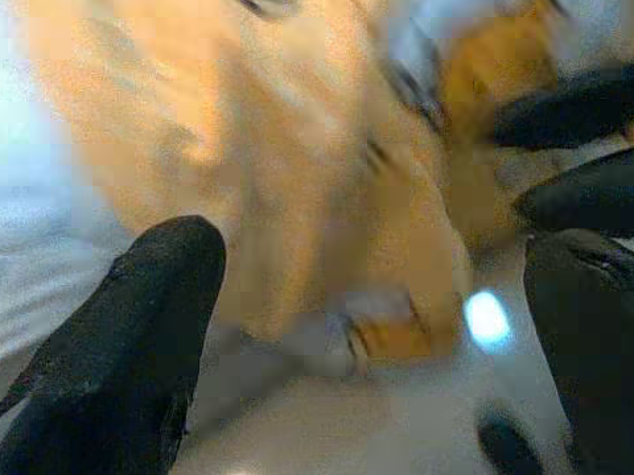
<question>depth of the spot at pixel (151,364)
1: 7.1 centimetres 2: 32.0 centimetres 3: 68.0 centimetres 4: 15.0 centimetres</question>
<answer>1</answer>
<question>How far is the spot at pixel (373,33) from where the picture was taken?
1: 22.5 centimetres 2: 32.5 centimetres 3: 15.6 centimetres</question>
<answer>2</answer>
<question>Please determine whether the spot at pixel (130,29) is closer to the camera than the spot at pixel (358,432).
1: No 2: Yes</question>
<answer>2</answer>
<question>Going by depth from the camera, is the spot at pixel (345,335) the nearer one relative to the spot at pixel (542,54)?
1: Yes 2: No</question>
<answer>2</answer>
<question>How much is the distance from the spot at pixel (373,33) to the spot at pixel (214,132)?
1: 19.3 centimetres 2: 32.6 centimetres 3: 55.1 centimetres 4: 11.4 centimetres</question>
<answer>4</answer>
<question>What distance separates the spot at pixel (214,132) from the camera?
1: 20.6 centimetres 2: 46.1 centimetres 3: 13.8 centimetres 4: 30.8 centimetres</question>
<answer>4</answer>
